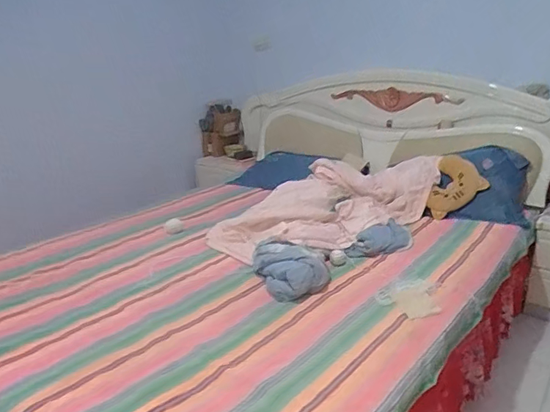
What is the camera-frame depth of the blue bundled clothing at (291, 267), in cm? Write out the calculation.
Edge pixels: (253, 271), (329, 271)
Real size across the line of sight ≈ 27.4 cm
Size in the image = 329 - 253 = 76 px
Focal length ≈ 460 px
Depth = focal length · real size / size in the image = 460 · 27.4 / 76 = 165.8 cm
